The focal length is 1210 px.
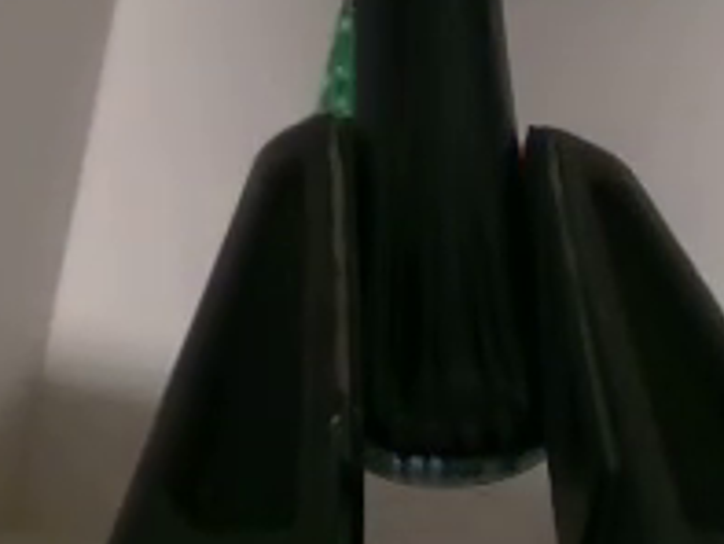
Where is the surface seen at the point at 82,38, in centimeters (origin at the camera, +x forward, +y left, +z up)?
(45.3, 10.7, 9.0)

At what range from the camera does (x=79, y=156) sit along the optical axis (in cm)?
47.4

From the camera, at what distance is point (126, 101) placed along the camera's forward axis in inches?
18.94

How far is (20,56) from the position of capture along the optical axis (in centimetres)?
40.2

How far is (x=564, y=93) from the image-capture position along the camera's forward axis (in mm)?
474

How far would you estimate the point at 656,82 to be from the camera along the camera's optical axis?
0.475 metres

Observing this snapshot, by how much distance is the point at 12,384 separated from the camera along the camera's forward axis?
17.77 inches

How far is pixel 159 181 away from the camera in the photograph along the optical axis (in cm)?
48.2

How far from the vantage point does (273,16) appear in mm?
482

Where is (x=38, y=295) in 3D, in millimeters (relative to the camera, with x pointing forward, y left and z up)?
(464, 125, -8)

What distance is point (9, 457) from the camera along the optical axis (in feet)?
1.518
